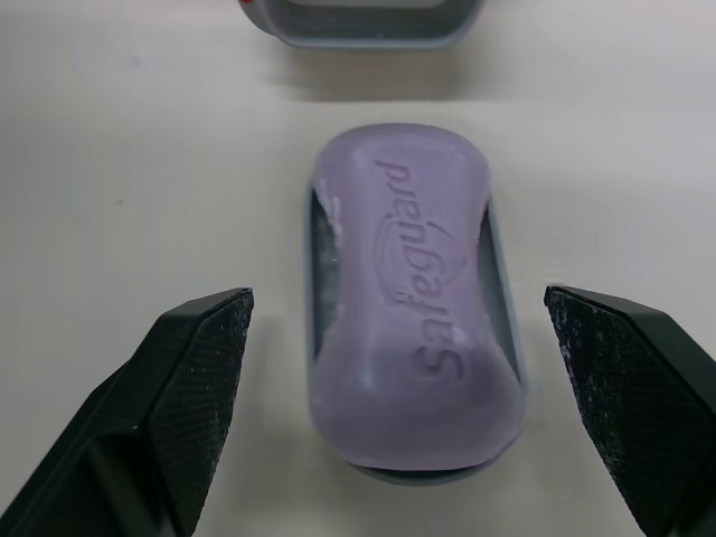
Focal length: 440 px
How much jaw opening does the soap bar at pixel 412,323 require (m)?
0.056
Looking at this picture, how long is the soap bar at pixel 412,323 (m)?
0.090
